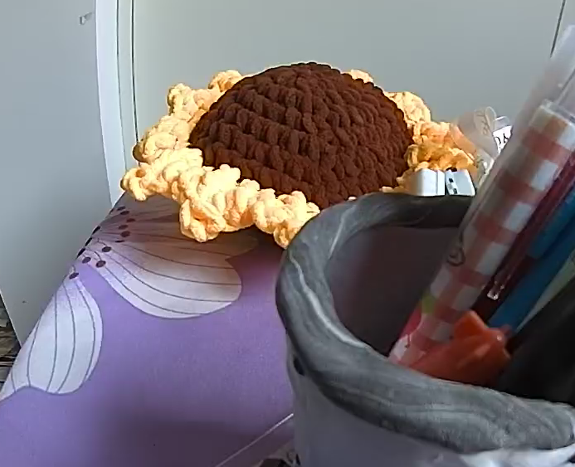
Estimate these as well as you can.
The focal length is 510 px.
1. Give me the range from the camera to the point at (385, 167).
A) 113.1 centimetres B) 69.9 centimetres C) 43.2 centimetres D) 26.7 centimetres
D) 26.7 centimetres
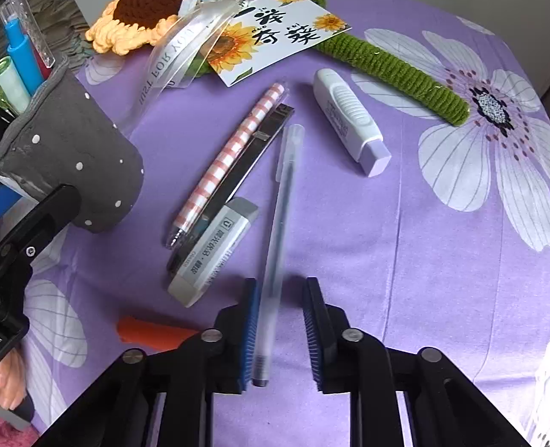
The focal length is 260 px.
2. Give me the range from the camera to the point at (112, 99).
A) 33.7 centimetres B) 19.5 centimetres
B) 19.5 centimetres
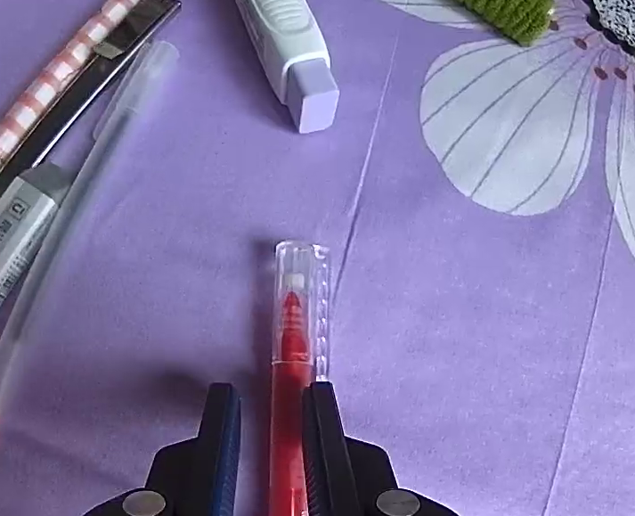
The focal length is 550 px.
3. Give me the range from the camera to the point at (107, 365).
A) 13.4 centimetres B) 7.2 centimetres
A) 13.4 centimetres
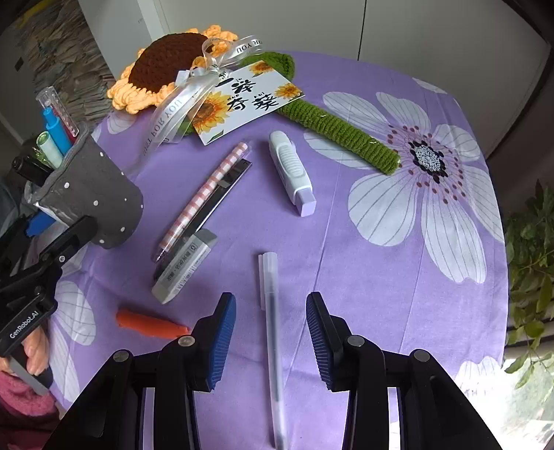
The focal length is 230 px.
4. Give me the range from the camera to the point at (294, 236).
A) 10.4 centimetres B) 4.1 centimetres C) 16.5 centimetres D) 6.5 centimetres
C) 16.5 centimetres
